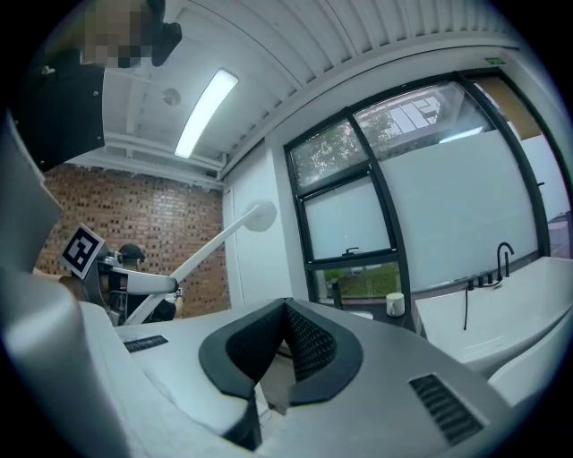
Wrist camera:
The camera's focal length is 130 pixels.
estimated depth of the surface at (197, 150) ... 3.05 m
the surface at (172, 139) vs the surface at (349, 139) nearer camera ... the surface at (349, 139)
viewer distance to the surface at (219, 267) ... 3.44 m
estimated depth of the surface at (235, 294) ... 3.21 m
the surface at (170, 178) camera range ... 2.88 m
